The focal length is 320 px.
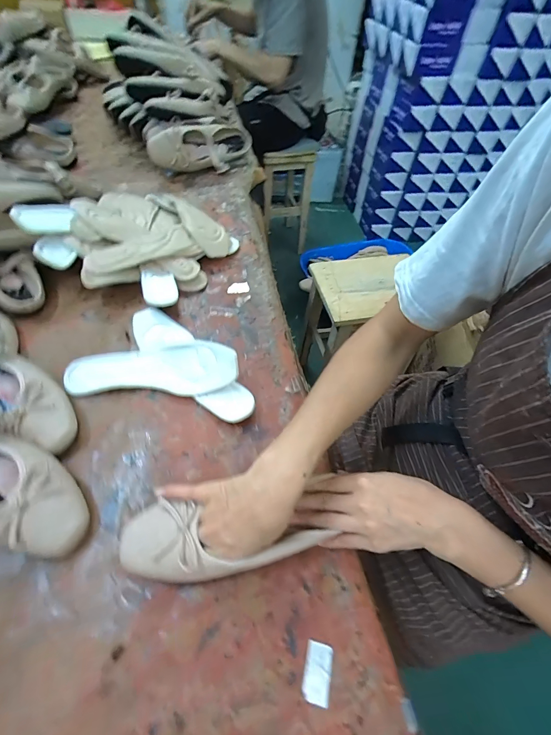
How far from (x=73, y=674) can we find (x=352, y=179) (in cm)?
228.7

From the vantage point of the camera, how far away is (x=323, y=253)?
1546 mm

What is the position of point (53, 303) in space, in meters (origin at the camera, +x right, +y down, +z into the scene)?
(-0.368, -0.107, 0.527)

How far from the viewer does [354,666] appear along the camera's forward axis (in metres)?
0.292

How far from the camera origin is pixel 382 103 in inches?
61.33

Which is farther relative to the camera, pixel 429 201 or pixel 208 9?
pixel 429 201

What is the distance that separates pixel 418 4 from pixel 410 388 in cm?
155.8

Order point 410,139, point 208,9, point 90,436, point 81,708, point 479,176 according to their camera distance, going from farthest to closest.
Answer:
point 479,176 > point 410,139 > point 208,9 > point 90,436 > point 81,708

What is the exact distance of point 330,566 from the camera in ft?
1.108

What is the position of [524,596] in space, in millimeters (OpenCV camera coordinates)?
(214, 196, 275)

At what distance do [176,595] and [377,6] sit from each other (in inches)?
90.25

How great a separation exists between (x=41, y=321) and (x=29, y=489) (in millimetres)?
297

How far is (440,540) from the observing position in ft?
0.982

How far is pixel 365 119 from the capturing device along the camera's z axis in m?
1.748

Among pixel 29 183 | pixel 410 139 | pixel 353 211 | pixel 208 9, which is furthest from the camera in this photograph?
pixel 353 211

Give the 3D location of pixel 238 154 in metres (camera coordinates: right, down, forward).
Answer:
(-0.093, -0.533, 0.795)

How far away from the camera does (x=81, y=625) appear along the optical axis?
0.968 feet

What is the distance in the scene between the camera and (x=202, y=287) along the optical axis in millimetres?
571

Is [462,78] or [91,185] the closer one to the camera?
[91,185]

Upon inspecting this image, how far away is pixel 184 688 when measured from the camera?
275 millimetres

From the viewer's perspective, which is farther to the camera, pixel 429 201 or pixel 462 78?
pixel 429 201

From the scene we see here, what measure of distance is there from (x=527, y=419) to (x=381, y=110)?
1.936 metres

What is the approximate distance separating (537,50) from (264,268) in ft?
5.446
